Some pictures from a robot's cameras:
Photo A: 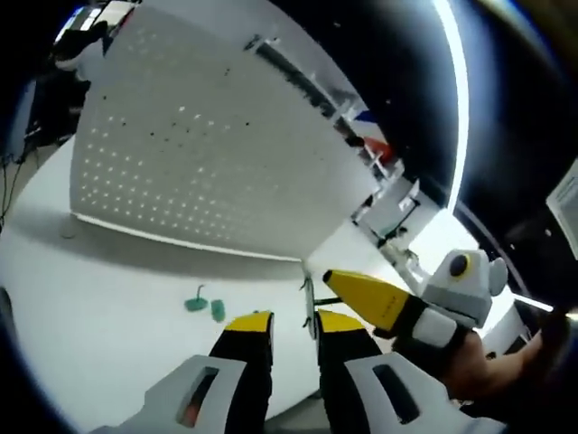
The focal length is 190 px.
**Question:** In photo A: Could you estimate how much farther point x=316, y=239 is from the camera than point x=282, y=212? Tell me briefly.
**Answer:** Something like 16.3 centimetres.

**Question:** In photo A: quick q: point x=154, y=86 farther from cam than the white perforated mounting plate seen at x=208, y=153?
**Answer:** No

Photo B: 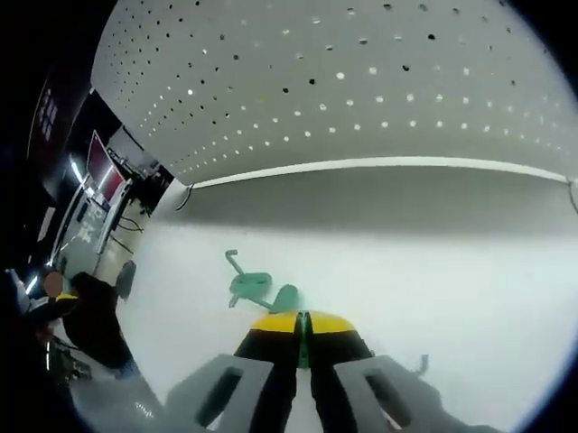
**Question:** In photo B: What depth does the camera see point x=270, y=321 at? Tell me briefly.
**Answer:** Roughly 8.8 centimetres from the viewpoint.

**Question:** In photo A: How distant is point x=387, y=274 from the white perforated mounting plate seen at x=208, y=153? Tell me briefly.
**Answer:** Around 154.8 centimetres.

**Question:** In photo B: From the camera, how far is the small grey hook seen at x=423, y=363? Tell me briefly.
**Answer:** Close to 7.9 centimetres.

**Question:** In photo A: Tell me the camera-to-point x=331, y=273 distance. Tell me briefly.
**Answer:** Roughly 10.6 centimetres.

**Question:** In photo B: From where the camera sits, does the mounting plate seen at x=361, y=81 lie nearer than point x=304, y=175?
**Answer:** Yes

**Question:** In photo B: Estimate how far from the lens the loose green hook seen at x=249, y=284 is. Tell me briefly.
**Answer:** Somewhere near 16.6 centimetres.

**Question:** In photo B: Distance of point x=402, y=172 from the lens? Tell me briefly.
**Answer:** 16.7 centimetres from the camera.

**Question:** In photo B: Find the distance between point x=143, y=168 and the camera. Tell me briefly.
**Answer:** 266.1 centimetres, roughly.

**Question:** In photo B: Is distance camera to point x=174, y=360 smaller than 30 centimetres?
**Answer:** Yes

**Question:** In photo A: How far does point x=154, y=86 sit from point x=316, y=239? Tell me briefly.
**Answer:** Just about 57.6 centimetres.

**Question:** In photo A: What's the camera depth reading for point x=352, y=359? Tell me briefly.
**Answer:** Maybe 5.7 centimetres.

